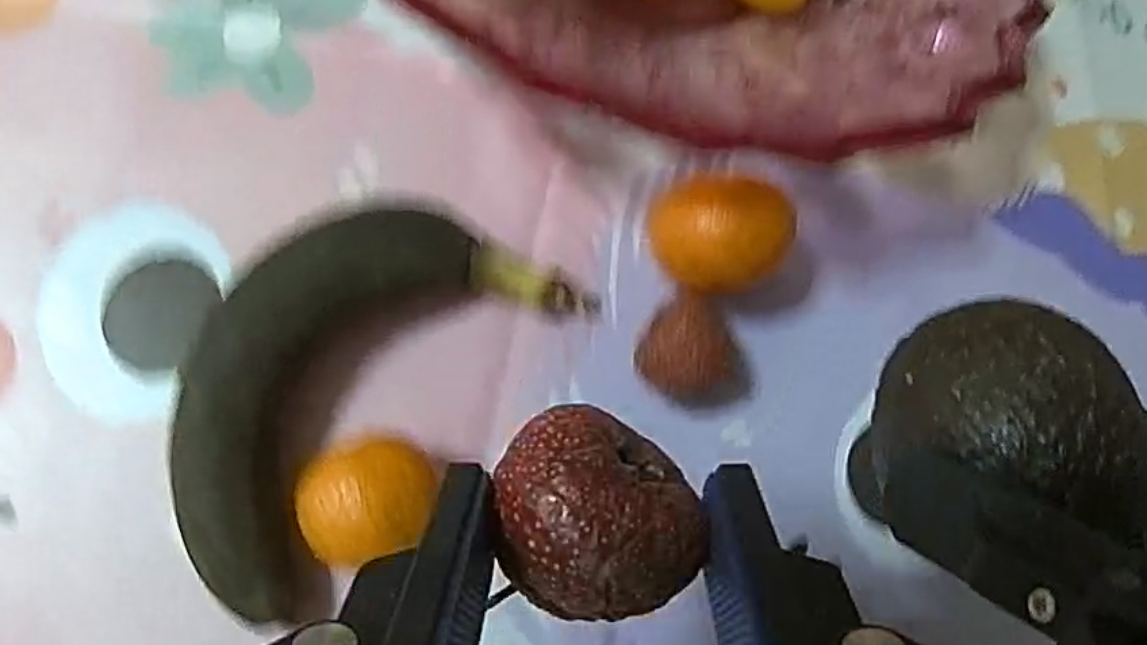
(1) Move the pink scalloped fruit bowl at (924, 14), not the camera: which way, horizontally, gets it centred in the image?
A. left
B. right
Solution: A
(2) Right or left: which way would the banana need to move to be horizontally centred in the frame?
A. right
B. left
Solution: A
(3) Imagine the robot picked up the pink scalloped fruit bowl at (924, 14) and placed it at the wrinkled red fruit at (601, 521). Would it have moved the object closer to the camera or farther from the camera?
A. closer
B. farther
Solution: A
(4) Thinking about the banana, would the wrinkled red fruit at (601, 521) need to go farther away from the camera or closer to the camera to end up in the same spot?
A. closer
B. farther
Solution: B
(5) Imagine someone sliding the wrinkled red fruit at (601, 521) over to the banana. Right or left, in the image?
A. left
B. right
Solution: A
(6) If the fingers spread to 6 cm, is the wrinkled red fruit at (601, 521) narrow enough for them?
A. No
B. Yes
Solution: B
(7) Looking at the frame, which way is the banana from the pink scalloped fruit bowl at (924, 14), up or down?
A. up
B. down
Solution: B
